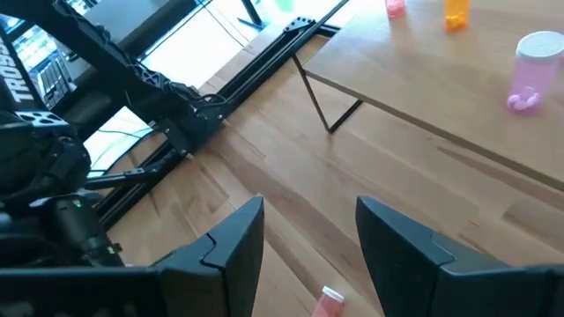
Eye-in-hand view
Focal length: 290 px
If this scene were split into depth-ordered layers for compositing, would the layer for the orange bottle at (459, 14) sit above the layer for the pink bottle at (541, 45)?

no

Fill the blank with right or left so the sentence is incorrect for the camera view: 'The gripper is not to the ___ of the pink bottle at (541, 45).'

left

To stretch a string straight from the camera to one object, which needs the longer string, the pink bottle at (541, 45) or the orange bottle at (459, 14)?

the orange bottle

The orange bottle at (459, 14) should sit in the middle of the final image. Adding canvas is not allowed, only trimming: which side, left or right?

left

